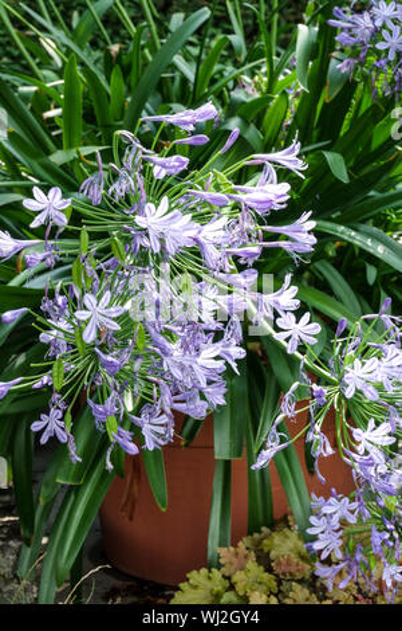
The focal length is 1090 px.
- Find the distance between the strap-like green leaf at pixel [23, 475] and the terracotta pot at pixel [190, 506]. Answer in m.
- Roughly 0.24 m
- Find the distance between the spot at [208, 372] and the spot at [221, 443]. Answer in m.
- Roughly 0.33 m
- Find the distance between the spot at [330, 112] and the spot at [6, 497]. Answer in m.
- Roughly 0.87 m
- In this picture, how far from the camera is the spot at [6, 497]? Answer in m.
- Roughly 1.93 m
